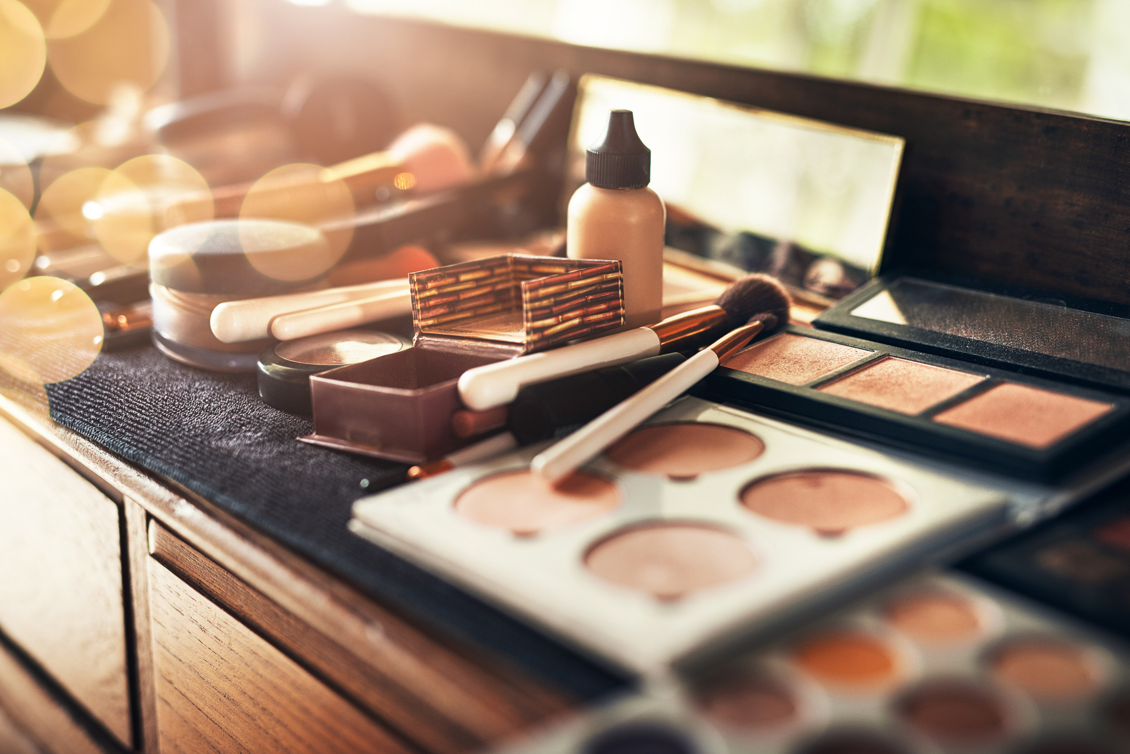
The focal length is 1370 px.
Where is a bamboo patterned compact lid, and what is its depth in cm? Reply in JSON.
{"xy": [519, 299], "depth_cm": 47.9}
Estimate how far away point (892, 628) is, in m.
0.344
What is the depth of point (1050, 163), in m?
0.510
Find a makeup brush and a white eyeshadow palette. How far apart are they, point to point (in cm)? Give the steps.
Makeup brush: at (624, 344), depth: about 44.5 cm
White eyeshadow palette: at (689, 527), depth: about 38.1 cm
Difference in the image plane: about 5.5 cm
Depth difference = 44.5 - 38.1 = 6.4 cm
Total distance = sqrt(difference in the image plane^2 + depth difference^2) = sqrt(5.5^2 + 6.4^2) = 8.4 cm
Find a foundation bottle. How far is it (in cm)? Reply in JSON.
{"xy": [620, 216], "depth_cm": 47.0}
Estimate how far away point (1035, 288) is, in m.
0.527
